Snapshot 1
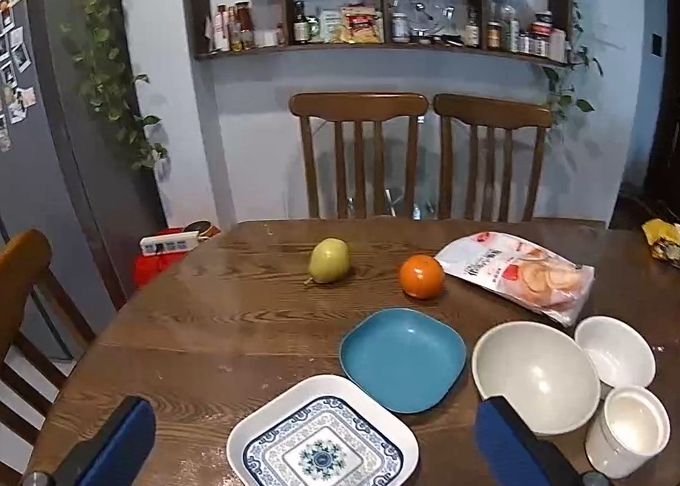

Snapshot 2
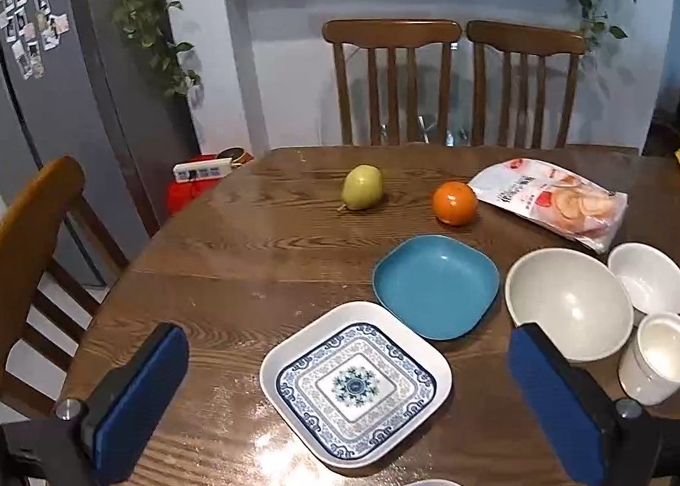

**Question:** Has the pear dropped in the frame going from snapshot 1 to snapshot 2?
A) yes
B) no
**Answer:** B)

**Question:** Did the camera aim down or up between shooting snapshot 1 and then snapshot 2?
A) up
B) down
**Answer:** B)

